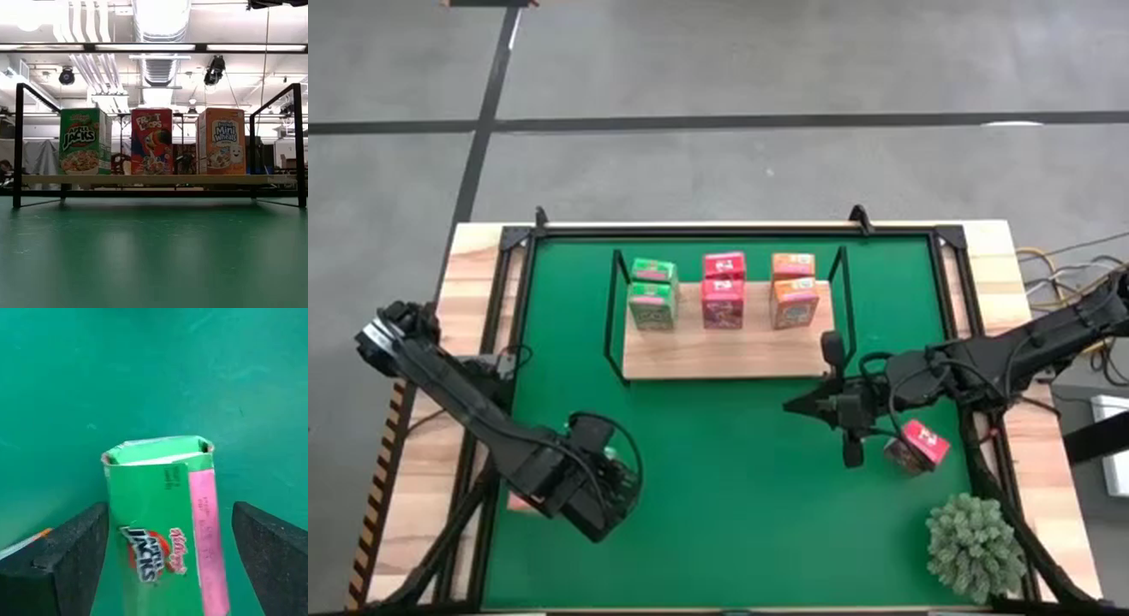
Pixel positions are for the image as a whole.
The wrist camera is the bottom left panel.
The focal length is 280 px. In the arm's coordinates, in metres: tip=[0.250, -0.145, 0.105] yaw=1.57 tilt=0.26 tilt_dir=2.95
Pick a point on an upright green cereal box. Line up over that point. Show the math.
Upright green cereal box: at (161, 517)
Going straight down, the gripper lands at: (171, 512)
Offset right in the image ≈ -0.006 m
Offset up in the image ≈ 0.001 m
Image right, in the arm's axes = (cos(yaw), sin(yaw)) = (cos(1.57), sin(1.57)) = (0.001, 1.000)
Image up, in the arm's axes = (-sin(yaw), cos(yaw)) = (-1.000, 0.001)
Move = offset right × image right + offset up × image up = -0.006 × (0.001, 1.000) + 0.001 × (-1.000, 0.001) = (-0.001, -0.006) m
New position = tip + move = (0.250, -0.145) + (-0.001, -0.006) = (0.249, -0.151) m
Length of the move = √((-0.001)² + (-0.006)²) = 0.006 m
Already lined up (within 0.02 m)? 0.006 < 0.02, so yes
